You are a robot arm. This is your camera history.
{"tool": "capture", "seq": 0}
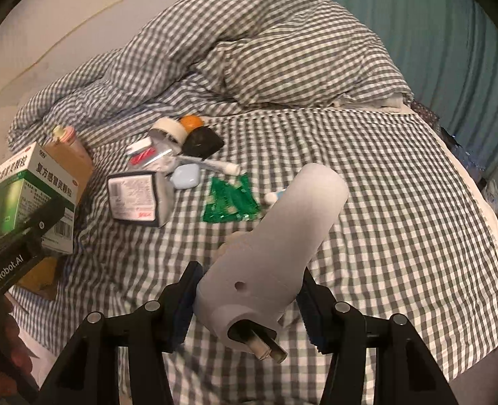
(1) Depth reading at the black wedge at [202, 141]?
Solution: The camera is 36.5 centimetres from the black wedge at [202, 141].
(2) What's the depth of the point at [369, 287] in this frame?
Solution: 19.9 centimetres, roughly.
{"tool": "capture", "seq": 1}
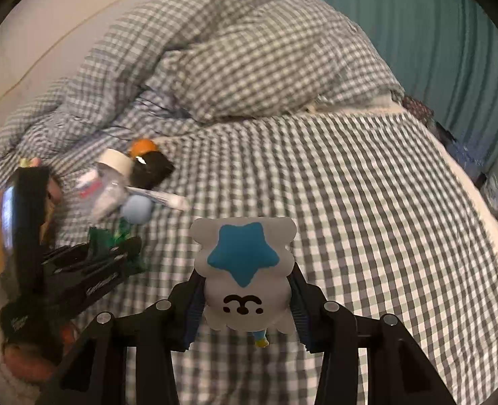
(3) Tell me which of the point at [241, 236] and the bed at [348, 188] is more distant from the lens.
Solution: The bed at [348, 188], by depth.
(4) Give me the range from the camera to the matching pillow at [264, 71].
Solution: I'd estimate 30.6 centimetres.
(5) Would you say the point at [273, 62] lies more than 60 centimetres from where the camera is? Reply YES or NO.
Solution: NO
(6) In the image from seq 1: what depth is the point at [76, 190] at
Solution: The point at [76, 190] sits about 27.5 centimetres away.
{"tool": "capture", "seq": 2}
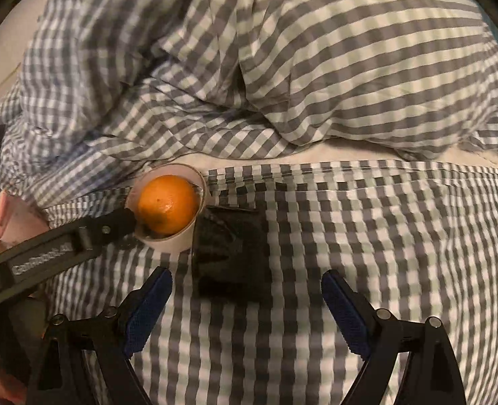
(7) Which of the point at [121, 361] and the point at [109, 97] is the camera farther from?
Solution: The point at [109, 97], by depth.
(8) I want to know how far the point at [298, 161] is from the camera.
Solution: Roughly 19.1 centimetres from the viewpoint.
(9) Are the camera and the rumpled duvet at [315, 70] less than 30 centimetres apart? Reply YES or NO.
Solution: YES
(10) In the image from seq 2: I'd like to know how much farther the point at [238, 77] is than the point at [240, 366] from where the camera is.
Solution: Something like 2.4 centimetres.
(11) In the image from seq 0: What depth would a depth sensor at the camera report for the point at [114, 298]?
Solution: Depth: 21.9 centimetres.
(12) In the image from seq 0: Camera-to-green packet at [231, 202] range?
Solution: Around 27.7 centimetres.
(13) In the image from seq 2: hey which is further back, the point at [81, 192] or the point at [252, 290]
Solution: It's the point at [81, 192].
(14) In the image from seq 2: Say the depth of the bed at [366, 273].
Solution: I'd estimate 12.9 centimetres.
